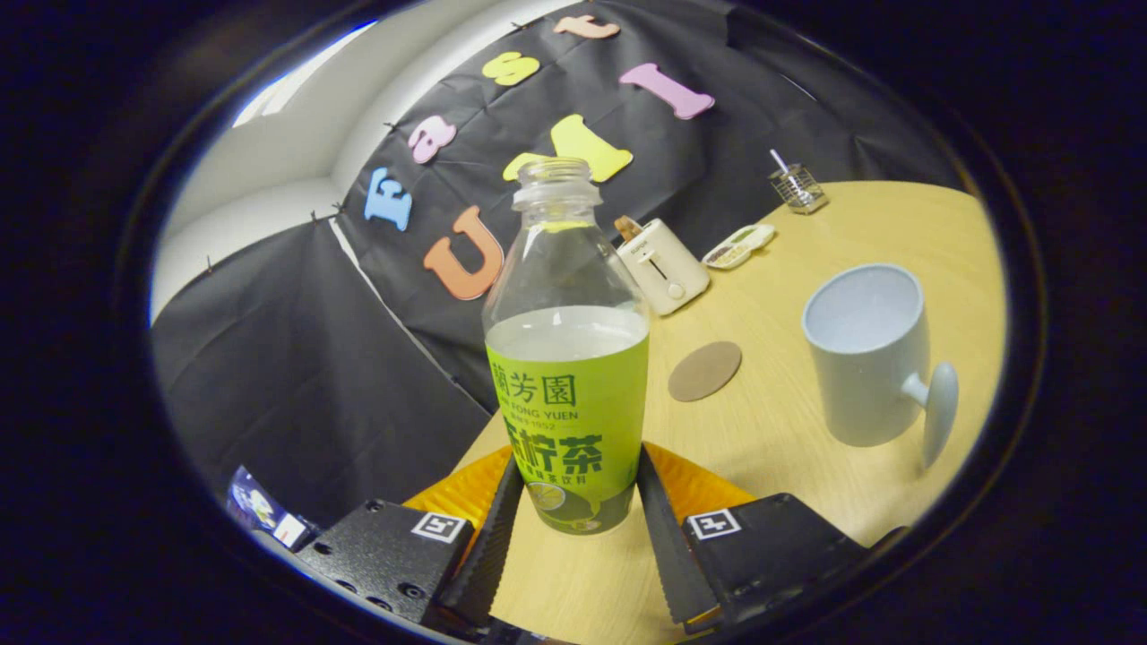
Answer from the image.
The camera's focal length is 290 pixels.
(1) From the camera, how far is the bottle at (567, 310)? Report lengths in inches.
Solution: 4 inches.
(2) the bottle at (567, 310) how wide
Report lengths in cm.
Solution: 6 centimetres.
